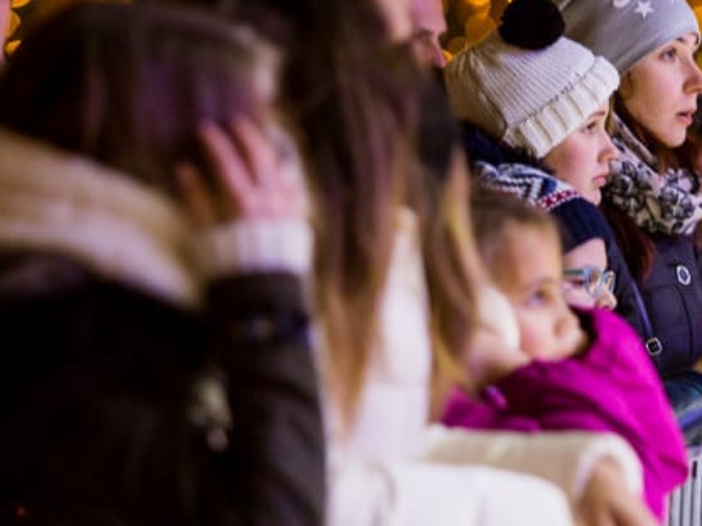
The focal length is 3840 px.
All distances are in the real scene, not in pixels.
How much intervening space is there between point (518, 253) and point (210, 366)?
57.4 inches

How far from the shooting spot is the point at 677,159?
8019 mm

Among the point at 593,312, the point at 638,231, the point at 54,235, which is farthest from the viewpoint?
the point at 638,231

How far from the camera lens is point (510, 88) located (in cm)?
687

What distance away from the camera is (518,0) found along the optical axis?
726 cm

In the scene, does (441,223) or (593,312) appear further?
(593,312)

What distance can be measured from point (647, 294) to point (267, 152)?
3.38m

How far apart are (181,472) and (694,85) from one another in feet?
14.1

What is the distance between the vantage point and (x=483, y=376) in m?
5.03

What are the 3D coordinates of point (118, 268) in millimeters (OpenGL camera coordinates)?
(-222, -6, -3675)

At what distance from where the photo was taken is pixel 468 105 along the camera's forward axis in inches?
276

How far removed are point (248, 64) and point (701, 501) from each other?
2.89m

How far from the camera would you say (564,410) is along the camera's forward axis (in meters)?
5.02

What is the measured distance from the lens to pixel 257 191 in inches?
146

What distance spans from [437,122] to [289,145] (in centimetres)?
61

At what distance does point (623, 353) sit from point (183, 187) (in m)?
1.71

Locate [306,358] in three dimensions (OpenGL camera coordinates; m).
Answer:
(-0.04, -0.09, -3.70)

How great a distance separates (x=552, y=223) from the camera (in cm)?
530

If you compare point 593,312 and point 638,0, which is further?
point 638,0

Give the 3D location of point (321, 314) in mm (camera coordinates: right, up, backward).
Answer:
(-31, -53, -3988)

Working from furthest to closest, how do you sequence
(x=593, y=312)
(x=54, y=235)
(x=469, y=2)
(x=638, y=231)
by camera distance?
(x=469, y=2) → (x=638, y=231) → (x=593, y=312) → (x=54, y=235)

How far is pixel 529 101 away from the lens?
6.81 metres

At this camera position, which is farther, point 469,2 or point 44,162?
point 469,2
